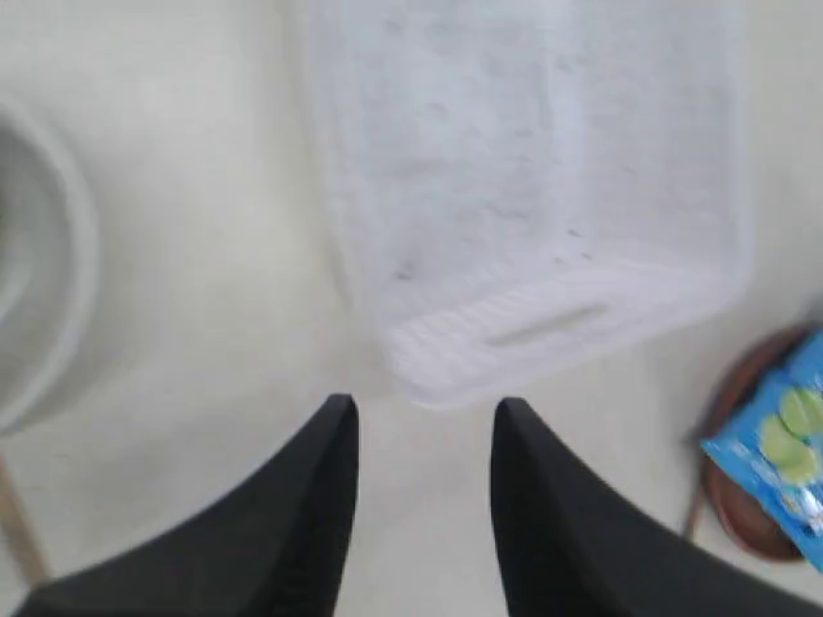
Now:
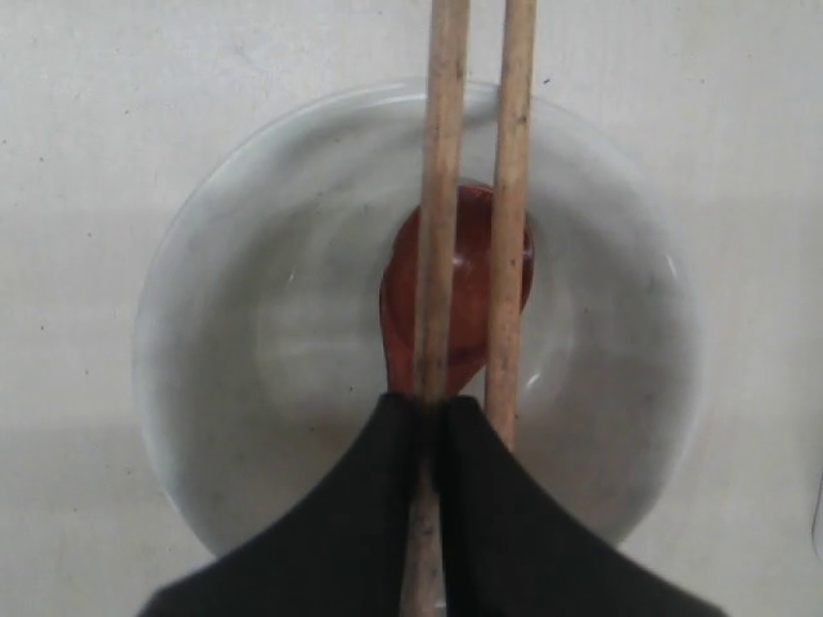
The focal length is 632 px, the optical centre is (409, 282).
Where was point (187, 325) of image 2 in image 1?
out of view
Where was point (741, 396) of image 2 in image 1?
[240, 226]
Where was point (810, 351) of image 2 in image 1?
[277, 174]
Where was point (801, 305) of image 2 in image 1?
[251, 142]
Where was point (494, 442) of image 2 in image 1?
on the gripper
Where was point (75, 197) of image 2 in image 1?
out of view
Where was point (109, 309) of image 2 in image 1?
out of view
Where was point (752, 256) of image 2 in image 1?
[191, 116]
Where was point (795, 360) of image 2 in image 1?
[268, 185]
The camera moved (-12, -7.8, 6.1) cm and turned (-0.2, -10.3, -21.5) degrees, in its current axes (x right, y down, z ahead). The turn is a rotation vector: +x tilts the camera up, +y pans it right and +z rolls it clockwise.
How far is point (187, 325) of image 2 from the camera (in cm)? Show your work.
Match in image 1: out of view, so can't triangulate
Depth ~ 14.6 cm
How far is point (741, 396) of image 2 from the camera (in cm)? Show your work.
Match in image 1: (240, 226)
Lens distortion: small
With the camera's turn undone = (240, 226) rotated by (0.2, 10.3, 21.5) degrees = (386, 190)
Parallax in x = 386 - 741 = -355 px
Pixels from centre = 386 - 409 = -23 px
Depth = (focal length * move right - pixels from centre * move ahead) / parallax = (632 * (-12) - (-23) * 6.1) / (-355) = (-7584 - (-140.3)) / (-355) = -7443.7 / (-355) = 21.0 cm
